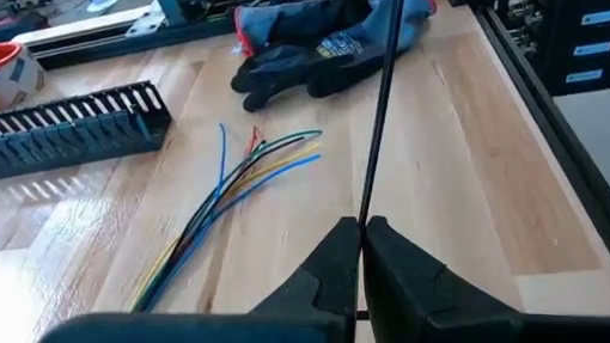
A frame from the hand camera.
deeper object, pixel (59, 14) vs the dark glove at pixel (316, 36) ... Pixel (59, 14).
pixel (516, 190) range from camera ... 24.5 cm.
pixel (164, 112) vs pixel (53, 87) nearer ... Pixel (164, 112).
pixel (418, 139) depth estimate ... 30.1 cm.
depth difference (pixel (81, 170) farther than pixel (193, 224)) ... 9.1 cm.
dist pixel (59, 14) to the dark glove at pixel (316, 36) ... 366.9 cm.
straight-line distance pixel (81, 170) to pixel (53, 87) ... 23.4 cm.
3D distance between pixel (418, 139) and pixel (193, 224) ... 18.4 cm.
